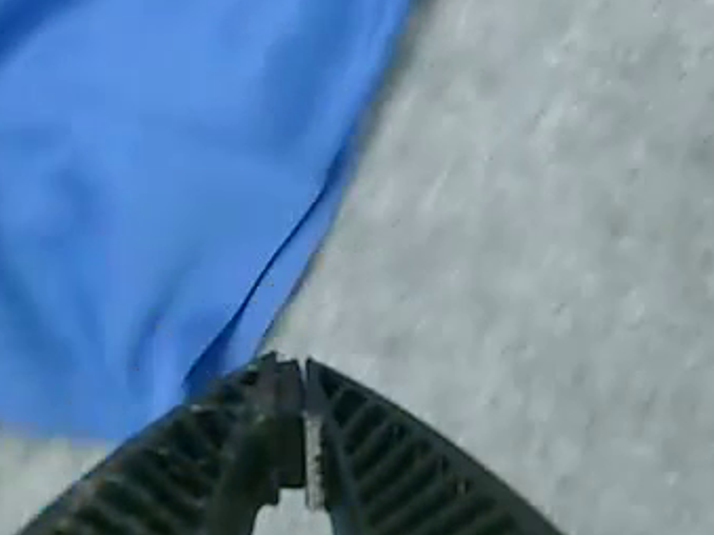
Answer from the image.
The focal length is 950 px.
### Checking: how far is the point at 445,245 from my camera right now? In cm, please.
27.3 cm.

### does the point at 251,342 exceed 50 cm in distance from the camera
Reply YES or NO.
NO.

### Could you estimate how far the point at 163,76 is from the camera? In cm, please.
25.2 cm.

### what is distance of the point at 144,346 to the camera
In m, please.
0.264 m.

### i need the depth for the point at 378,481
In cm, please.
10.8 cm.

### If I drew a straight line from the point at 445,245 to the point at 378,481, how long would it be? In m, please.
0.170 m.

